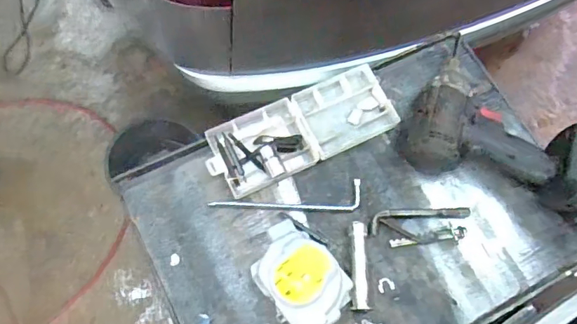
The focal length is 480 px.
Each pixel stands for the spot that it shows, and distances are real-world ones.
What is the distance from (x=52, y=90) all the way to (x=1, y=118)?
0.561ft

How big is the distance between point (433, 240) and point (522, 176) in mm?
129

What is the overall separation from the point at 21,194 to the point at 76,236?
0.217 metres

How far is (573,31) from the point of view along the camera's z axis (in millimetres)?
1611

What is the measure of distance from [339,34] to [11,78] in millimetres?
1085

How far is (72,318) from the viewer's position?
1260 mm

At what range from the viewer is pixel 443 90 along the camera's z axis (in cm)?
54.0

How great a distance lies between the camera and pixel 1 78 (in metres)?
1.548

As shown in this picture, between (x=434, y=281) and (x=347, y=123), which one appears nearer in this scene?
(x=434, y=281)

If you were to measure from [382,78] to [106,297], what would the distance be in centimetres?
103.8

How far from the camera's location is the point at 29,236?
1338 millimetres

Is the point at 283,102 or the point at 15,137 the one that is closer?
the point at 283,102

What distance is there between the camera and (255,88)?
1104 mm

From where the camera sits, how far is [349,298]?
1.639 ft

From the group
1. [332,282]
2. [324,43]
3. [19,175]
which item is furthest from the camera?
[19,175]

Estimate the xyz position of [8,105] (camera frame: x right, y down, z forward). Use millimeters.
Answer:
(-878, -177, 1471)

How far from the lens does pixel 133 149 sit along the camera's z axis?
121.8 centimetres

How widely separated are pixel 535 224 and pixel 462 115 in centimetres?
15.4

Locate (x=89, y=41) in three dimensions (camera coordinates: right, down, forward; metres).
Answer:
(-0.667, -0.406, 1.583)

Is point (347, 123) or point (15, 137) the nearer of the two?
point (347, 123)

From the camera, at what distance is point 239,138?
1.797 ft

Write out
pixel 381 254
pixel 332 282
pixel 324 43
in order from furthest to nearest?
pixel 324 43, pixel 381 254, pixel 332 282

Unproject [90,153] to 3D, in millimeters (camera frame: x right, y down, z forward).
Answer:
(-604, -27, 1433)
